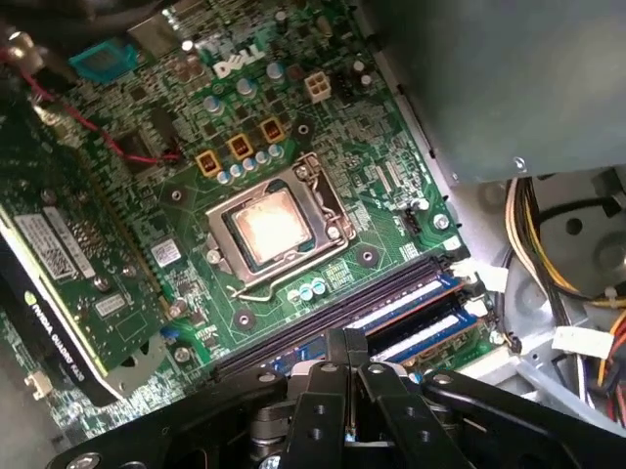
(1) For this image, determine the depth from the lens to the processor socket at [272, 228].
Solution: 0.201 m
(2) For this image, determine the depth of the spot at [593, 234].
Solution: 0.221 m
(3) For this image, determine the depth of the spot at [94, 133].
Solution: 0.199 m
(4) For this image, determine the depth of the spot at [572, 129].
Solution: 0.108 m
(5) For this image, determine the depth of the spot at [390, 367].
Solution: 0.123 m
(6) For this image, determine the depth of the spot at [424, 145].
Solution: 0.211 m
